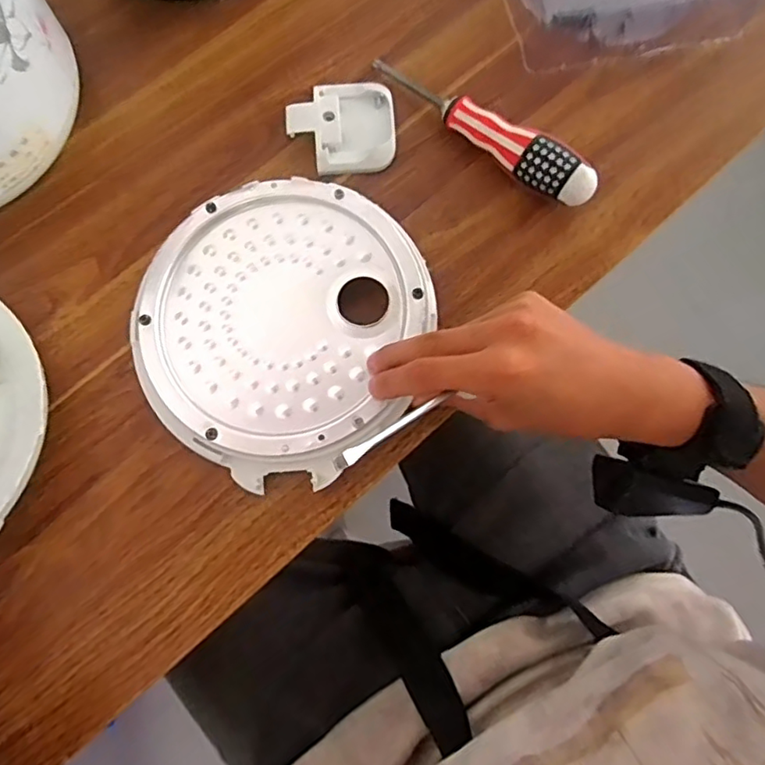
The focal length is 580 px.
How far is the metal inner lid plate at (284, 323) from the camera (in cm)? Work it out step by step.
Edge pixels: (263, 181), (263, 494)
True size across the line of sight ≈ 20.2 cm
Apparent size = 494 - 181 = 313 px
Depth = focal length · true size / apparent size = 580 · 20.2 / 313 = 37.4 cm
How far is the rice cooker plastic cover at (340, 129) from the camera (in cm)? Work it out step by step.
Edge pixels: (285, 129), (395, 129)
True size across the line of sight ≈ 8.2 cm
Apparent size = 395 - 285 = 110 px
Depth = focal length · true size / apparent size = 580 · 8.2 / 110 = 43.2 cm
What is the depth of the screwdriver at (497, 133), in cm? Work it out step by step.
Edge pixels: (372, 65), (596, 193)
True size across the line of sight ≈ 18.4 cm
Apparent size = √((596 - 372)² + (193 - 65)²) = 258 px
Depth = focal length · true size / apparent size = 580 · 18.4 / 258 = 41.4 cm
